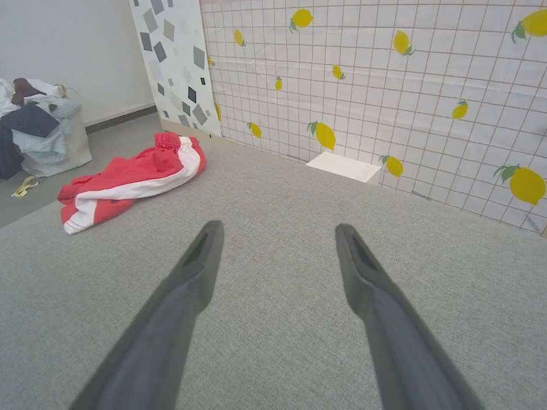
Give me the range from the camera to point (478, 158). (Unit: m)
roughly 0.735 metres
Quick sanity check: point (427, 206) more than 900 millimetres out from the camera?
nope
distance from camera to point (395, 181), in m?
roughly 0.912 metres
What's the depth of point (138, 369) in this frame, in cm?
roughly 5.7 centimetres
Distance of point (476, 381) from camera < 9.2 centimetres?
nope
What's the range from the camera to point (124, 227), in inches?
roughly 14.5 inches
